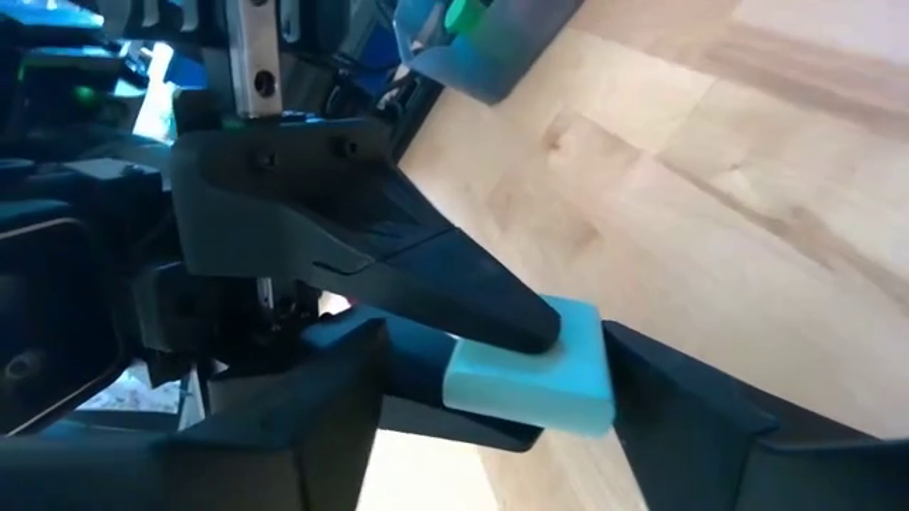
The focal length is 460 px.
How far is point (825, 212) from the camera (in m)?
0.17
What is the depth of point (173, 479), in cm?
3.6
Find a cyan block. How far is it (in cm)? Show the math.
Pixel: (547, 391)
Opposite edges: (456, 346), (608, 372)
Span in pixels = √((608 − 456)² + (372 − 346)²) = 154 px
Physical span ≈ 2.9 cm
Depth = focal length × physical span / span in pixels = 460 × 2.9 / 154 = 8.7 cm
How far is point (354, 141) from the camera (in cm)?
11.9
